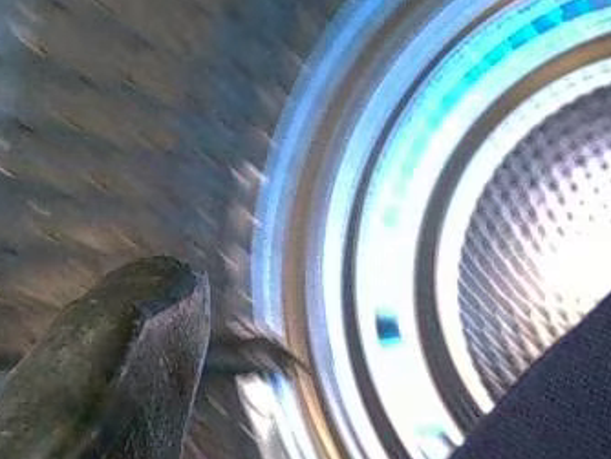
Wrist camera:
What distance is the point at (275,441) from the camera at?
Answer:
Depth: 54.8cm.
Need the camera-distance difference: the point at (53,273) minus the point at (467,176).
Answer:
Just about -17.1cm.
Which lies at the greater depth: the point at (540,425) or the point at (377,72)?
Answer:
I'd go with the point at (377,72).
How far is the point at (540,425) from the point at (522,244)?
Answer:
Somewhere around 48.8cm.
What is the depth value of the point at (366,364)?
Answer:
Depth: 57.0cm.
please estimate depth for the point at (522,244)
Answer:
Approximately 56.3cm.
